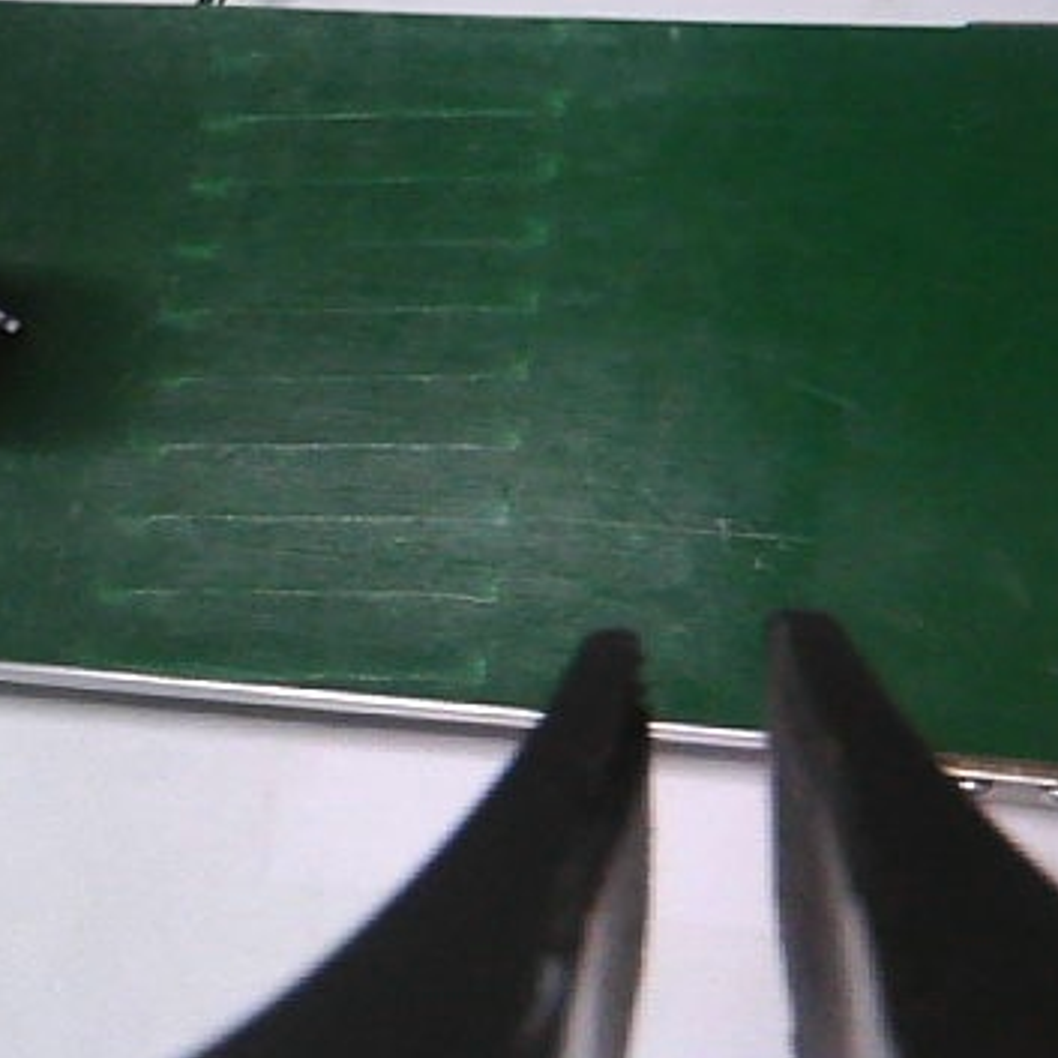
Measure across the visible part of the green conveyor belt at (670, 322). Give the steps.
Actual size ≈ 14.4 cm
Edges: (663, 713), (677, 24)
Apparent size = √((677 − 663)² + (713 − 24)²) = 689 px
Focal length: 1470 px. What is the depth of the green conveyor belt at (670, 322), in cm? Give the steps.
Distance = focal length × actual size / apparent size = 1470 × 14.4 / 689 = 30.7 cm
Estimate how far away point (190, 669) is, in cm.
28.4
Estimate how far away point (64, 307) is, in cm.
31.4
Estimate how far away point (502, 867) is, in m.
0.079
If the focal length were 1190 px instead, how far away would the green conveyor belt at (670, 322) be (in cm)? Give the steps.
Distance = focal length × actual size / apparent size = 1190 × 14.4 / 689 = 24.9 cm
